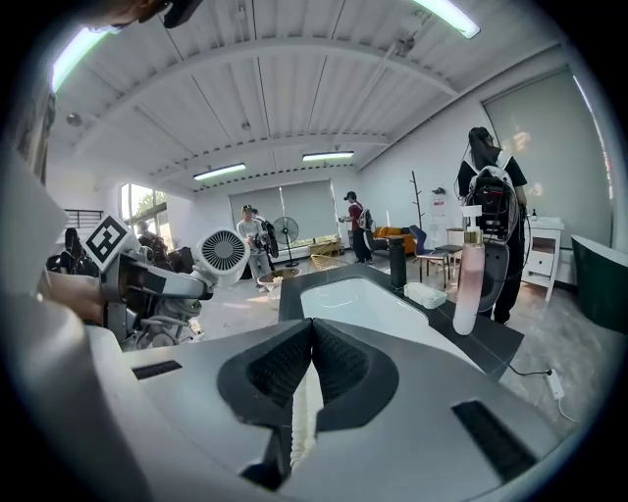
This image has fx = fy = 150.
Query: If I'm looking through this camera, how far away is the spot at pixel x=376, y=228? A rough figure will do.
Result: It's 4.4 m away.
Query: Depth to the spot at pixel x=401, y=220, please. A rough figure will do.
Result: Approximately 3.4 m.
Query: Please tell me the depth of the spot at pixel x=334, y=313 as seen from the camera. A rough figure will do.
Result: Close to 0.4 m.
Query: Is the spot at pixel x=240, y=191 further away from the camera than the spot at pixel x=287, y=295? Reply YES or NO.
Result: YES
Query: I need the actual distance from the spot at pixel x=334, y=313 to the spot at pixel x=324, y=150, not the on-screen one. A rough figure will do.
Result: It's about 4.1 m.
